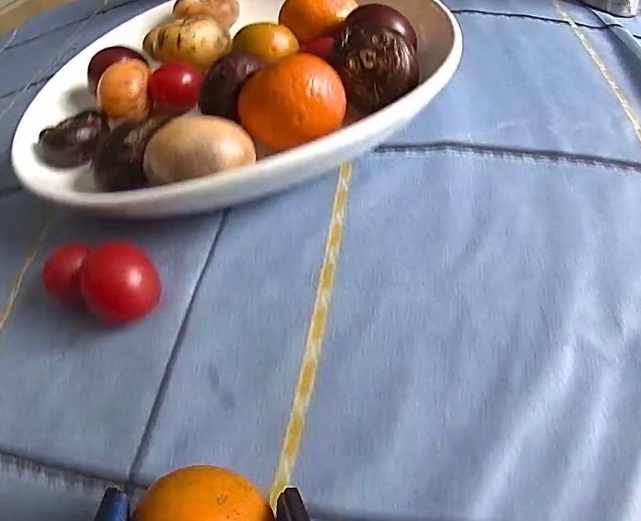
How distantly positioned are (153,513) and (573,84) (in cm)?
29.1

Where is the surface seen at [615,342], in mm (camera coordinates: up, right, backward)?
(-21, 106, -150)

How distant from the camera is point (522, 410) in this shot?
141 millimetres

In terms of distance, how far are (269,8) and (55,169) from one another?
7.63 inches

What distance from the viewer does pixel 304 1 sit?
0.812ft

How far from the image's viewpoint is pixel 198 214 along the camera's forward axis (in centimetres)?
21.7

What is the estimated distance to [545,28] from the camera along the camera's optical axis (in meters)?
0.29

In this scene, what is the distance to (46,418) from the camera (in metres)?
0.16

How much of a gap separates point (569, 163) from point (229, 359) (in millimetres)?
176

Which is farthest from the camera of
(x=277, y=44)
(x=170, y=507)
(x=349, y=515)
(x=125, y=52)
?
(x=125, y=52)

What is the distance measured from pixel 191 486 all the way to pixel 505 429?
0.314 ft

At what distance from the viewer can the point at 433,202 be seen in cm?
20.0

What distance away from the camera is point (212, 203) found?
0.612 ft

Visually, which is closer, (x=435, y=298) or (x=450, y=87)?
(x=435, y=298)

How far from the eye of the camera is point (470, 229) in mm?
189

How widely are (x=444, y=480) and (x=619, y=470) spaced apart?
0.06m

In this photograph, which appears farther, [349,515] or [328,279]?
[328,279]

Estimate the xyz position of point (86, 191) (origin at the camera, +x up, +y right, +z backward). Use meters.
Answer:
(0.039, -0.114, -0.226)

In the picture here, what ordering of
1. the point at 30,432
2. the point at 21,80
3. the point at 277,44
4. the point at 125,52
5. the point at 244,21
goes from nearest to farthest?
1. the point at 30,432
2. the point at 277,44
3. the point at 125,52
4. the point at 244,21
5. the point at 21,80

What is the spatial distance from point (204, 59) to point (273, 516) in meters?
0.25

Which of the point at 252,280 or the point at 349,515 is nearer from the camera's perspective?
the point at 349,515

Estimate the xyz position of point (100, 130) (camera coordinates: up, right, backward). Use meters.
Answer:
(0.076, -0.114, -0.244)

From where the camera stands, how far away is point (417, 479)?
0.13 metres
